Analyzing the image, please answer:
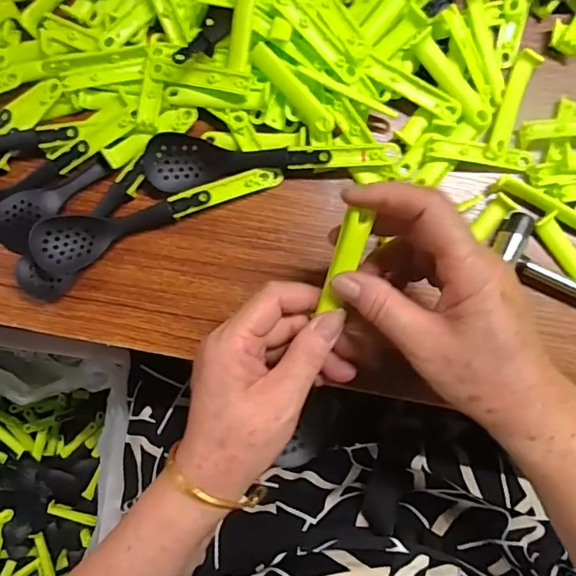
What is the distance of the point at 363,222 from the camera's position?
0.963ft

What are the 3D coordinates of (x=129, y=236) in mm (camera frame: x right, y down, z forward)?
(-119, -37, 385)

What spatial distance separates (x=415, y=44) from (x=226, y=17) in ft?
0.43

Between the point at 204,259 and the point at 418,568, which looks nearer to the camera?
the point at 418,568

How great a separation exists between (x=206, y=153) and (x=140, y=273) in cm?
10.0

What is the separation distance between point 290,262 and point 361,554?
205mm

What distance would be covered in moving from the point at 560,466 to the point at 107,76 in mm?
388

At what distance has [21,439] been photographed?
0.75 metres

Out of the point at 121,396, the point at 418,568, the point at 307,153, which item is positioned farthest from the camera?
the point at 121,396

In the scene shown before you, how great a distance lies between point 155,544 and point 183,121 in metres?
0.28

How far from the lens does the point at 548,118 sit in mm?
379

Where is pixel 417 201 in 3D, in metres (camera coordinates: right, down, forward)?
(0.064, -0.042, 0.270)

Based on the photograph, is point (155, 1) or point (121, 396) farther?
point (121, 396)

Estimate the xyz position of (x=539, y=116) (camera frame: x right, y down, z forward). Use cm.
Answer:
(17.7, -12.0, 39.0)

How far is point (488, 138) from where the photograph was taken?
383 mm

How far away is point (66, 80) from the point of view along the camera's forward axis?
1.256 ft

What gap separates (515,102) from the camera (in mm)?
382

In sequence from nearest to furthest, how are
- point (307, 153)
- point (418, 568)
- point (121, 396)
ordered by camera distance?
1. point (418, 568)
2. point (307, 153)
3. point (121, 396)

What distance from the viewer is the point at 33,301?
38.1cm

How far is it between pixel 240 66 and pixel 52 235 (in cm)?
17.8

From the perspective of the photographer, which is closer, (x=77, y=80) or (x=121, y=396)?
(x=77, y=80)

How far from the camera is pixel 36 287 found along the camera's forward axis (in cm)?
37.5

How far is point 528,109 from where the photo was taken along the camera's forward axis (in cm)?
38.9
